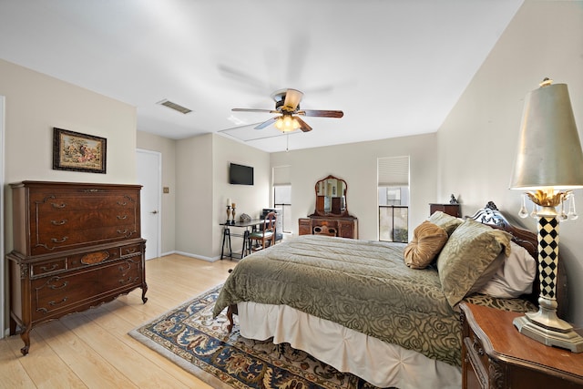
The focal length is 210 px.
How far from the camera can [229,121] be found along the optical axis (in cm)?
358

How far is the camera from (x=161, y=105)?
294cm

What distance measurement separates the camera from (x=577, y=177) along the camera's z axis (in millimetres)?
774

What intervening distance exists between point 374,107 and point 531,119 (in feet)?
7.70

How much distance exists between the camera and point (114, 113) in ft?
9.04

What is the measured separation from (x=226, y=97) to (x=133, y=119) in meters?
1.40

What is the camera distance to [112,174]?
8.94ft

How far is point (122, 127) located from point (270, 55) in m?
2.28

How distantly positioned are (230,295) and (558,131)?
2.26 metres

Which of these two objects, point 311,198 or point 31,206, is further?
point 311,198

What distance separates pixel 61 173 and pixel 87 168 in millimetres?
235

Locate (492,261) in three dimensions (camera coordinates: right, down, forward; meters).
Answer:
(1.12, 0.38, 1.20)

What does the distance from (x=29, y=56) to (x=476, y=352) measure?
12.6 ft

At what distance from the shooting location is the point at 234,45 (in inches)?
69.6

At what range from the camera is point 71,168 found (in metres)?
2.38

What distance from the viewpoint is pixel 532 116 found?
0.86m

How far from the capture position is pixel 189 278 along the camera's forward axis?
11.0 ft

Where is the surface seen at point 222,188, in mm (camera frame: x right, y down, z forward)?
(-1424, -132, 4445)

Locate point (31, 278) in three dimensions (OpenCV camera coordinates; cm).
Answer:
(-221, 71, 182)

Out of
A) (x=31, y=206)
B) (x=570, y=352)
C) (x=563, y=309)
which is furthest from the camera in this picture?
(x=31, y=206)

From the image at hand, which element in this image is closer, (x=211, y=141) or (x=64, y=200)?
(x=64, y=200)

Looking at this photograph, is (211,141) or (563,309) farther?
(211,141)

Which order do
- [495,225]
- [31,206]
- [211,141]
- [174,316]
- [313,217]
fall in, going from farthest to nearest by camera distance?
[313,217] > [211,141] > [174,316] > [31,206] > [495,225]
